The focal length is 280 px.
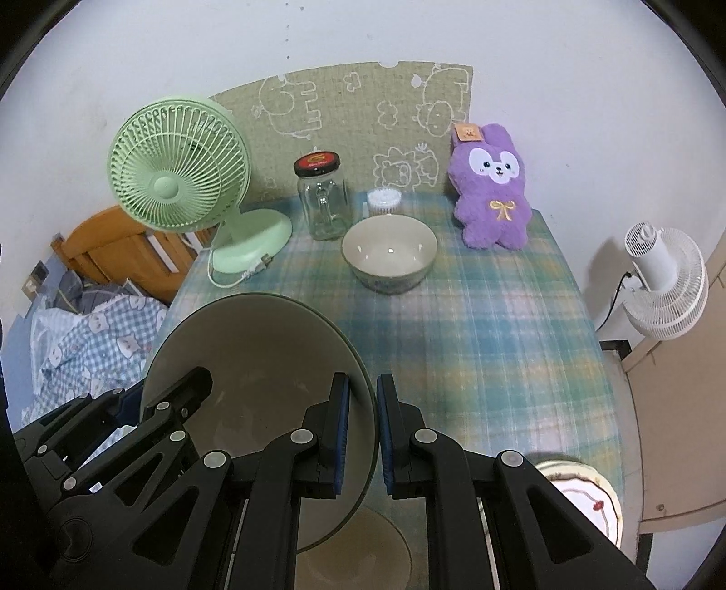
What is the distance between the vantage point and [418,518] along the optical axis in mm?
220

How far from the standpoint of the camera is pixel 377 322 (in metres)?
0.36

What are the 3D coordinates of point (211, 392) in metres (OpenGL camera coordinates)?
(-0.090, -0.049, -0.147)

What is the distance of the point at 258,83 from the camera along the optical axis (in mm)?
345

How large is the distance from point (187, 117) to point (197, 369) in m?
0.28

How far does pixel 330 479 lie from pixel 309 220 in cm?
42.8

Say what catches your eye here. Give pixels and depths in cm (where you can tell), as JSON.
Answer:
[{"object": "bowl", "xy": [389, 257], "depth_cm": 39.6}, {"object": "beige plate", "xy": [363, 545]}, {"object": "white patterned plate", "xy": [590, 499]}]

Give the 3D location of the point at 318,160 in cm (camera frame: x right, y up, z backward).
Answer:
(-6.5, 22.7, -37.7)

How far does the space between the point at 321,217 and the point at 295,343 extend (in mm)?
328

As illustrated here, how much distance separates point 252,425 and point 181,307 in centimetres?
37.7

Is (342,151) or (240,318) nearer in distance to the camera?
(240,318)

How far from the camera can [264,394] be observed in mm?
153

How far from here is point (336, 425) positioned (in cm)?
8.1

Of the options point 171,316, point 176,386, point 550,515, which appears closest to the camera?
point 550,515

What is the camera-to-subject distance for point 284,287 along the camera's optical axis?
420mm

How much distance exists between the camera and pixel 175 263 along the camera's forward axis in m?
0.71

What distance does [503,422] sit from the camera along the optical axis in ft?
0.87

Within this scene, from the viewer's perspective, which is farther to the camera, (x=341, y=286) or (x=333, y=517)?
(x=341, y=286)
